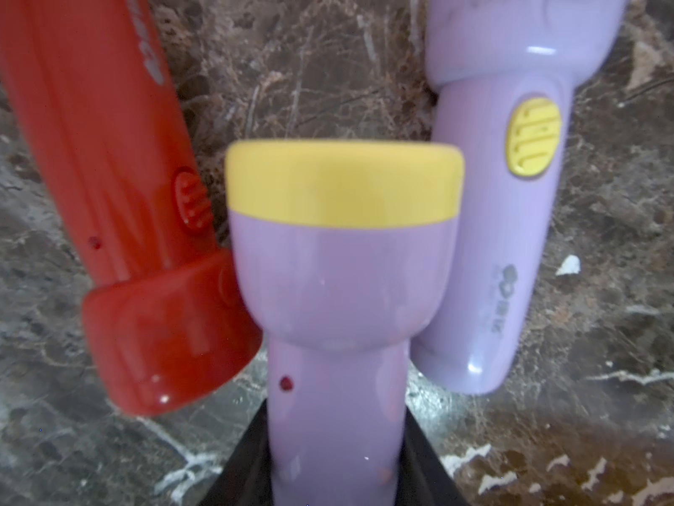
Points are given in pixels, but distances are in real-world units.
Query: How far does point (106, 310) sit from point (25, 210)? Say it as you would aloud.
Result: seven centimetres
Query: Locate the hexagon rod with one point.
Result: no hexagon rod in view
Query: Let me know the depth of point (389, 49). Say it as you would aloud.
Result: ten centimetres
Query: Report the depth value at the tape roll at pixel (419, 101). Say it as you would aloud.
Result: no tape roll visible
